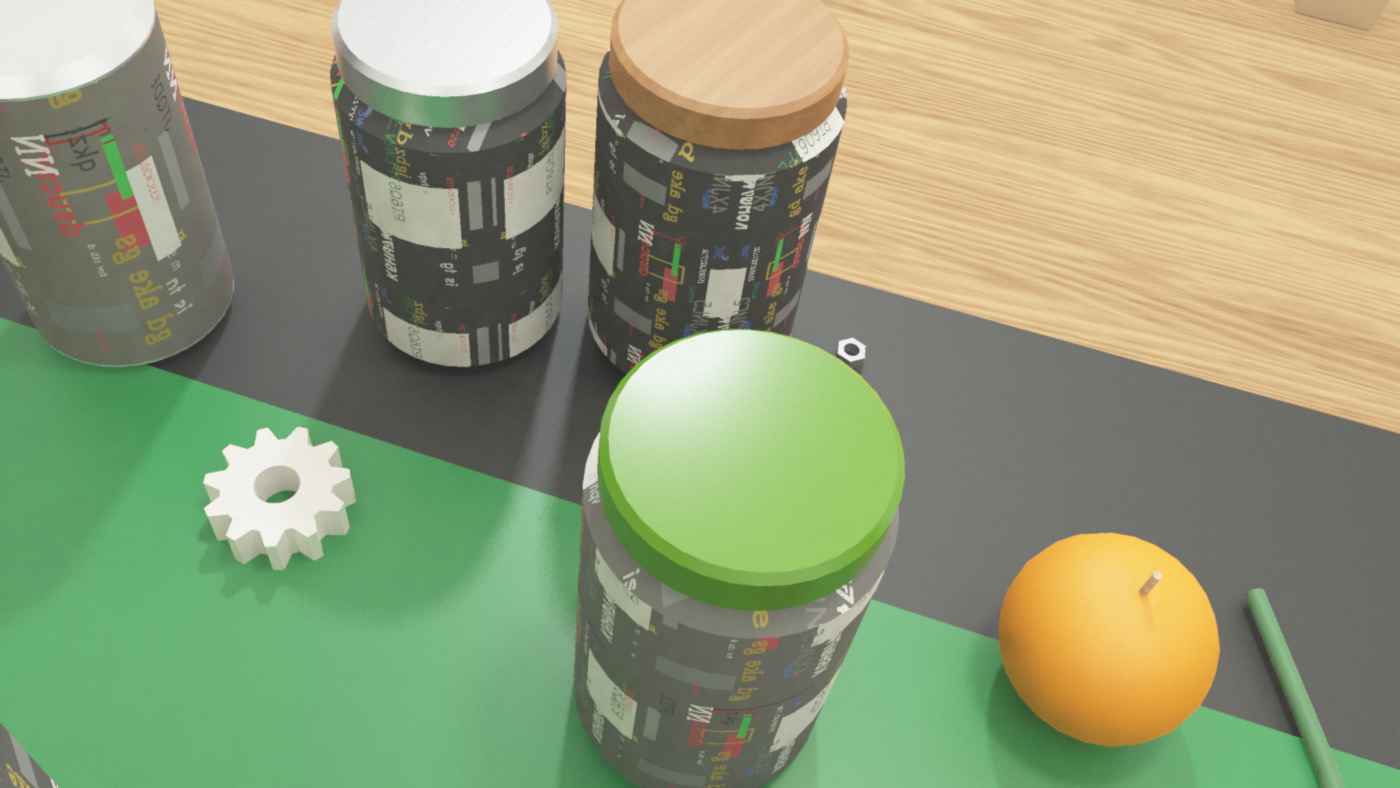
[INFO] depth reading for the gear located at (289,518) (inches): 14.8
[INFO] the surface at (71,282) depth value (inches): 15.0
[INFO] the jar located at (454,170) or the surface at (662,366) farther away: jar located at (454,170)
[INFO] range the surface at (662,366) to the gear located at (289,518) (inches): 6.2
